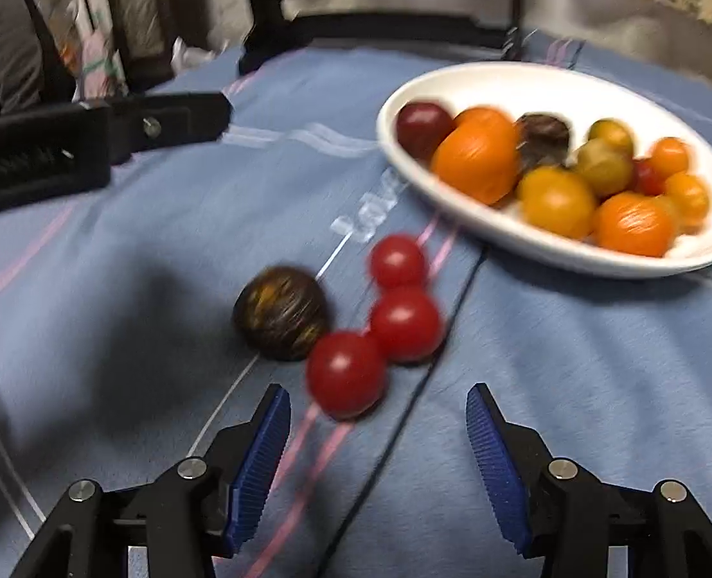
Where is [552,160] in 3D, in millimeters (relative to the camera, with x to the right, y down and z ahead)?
(112, -74, 198)

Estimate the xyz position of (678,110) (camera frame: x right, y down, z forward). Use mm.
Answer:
(369, -210, 308)

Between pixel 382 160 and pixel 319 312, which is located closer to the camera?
pixel 319 312

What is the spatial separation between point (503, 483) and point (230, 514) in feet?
0.179

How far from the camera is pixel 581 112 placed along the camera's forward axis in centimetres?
27.7

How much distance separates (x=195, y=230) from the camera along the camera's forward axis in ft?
0.780

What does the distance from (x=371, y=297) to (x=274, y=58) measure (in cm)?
46.2

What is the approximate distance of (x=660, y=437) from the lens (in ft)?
0.388

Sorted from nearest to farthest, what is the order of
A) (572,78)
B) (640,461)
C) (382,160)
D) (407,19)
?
(640,461) < (382,160) < (572,78) < (407,19)

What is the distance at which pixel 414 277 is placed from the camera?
17.1 centimetres

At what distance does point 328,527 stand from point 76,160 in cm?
13.3

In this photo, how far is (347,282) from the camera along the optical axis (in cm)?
19.4

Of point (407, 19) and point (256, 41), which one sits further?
point (256, 41)

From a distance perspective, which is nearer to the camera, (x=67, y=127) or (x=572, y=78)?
(x=67, y=127)

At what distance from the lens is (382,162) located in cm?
25.6

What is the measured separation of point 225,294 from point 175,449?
0.278 ft

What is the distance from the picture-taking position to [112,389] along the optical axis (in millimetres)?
167

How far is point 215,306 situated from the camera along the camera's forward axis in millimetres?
195

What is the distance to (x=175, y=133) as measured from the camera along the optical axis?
0.357 ft

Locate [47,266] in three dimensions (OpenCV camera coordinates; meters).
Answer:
(-0.244, -0.018, 0.242)

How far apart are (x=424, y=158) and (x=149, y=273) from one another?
0.578 feet

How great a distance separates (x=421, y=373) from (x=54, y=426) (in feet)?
0.622

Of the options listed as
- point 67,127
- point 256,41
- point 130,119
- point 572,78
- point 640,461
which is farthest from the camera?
point 256,41
